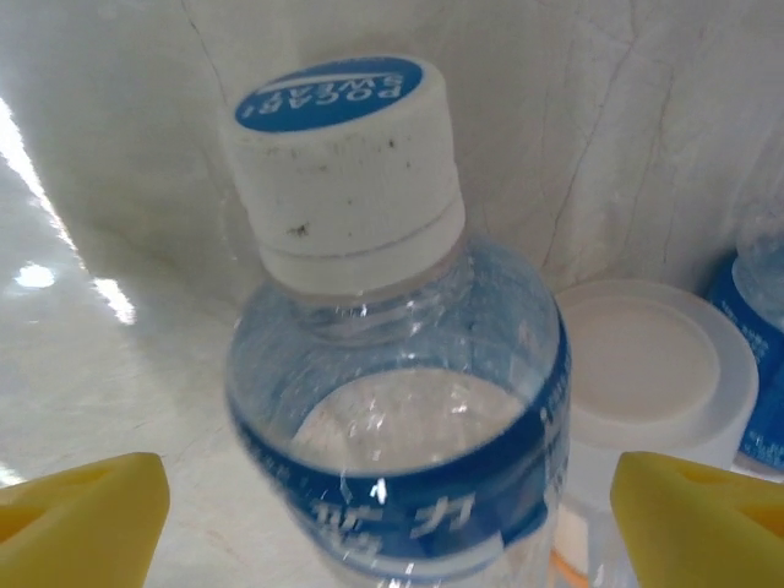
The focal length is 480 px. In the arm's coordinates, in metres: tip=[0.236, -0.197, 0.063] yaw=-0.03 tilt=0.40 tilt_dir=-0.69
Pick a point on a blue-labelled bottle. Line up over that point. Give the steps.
Blue-labelled bottle: pixel (355, 434)
Where the gripper would land: (389, 477)
Gap right in the image ≈ -0.008 m
Gap up in the image ≈ 0.024 m
Image right, in the arm's axes = (cos(yaw), sin(yaw)) = (cos(-0.03), sin(-0.03)) = (1.000, -0.030)
Image up, in the arm's axes = (-sin(yaw), cos(yaw)) = (0.030, 1.000)
Move = gap right × image right + gap up × image up = -0.008 × (1.000, -0.030) + 0.024 × (0.030, 1.000) = (-0.007, 0.024) m
New position = tip + move = (0.236, -0.197) + (-0.007, 0.024) = (0.229, -0.173) m
Length of the move = √((-0.007)² + 0.024²) = 0.025 m
Lined up before the move (within 0.02 m)? 0.025 ≥ 0.02, so no
